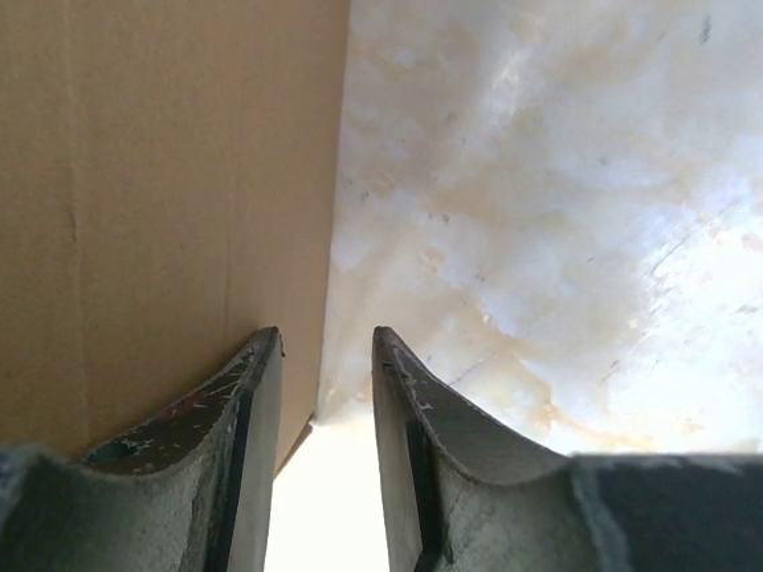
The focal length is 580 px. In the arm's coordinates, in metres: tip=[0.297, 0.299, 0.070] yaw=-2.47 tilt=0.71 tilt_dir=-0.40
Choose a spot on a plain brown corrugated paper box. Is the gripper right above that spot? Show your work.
Plain brown corrugated paper box: pixel (62, 102)
Going straight down, the gripper lands at: (389, 280)
Offset right in the picture: about -0.014 m
Offset up in the picture: about 0.058 m
Picture right, in the arm's axes = (cos(yaw), sin(yaw)) = (cos(-2.47), sin(-2.47)) = (-0.783, -0.622)
Picture up, in the arm's axes = (-sin(yaw), cos(yaw)) = (0.622, -0.783)
Move = offset right * picture right + offset up * picture up = -0.014 * (-0.783, -0.622) + 0.058 * (0.622, -0.783) = (0.047, -0.037) m
Target = tip + move = (0.297, 0.299) + (0.047, -0.037) = (0.344, 0.262) m
Length of the move = sqrt(0.047^2 + (-0.037)^2) = 0.060 m
Lined up (within 0.02 m)? 0.060 >= 0.02, so no
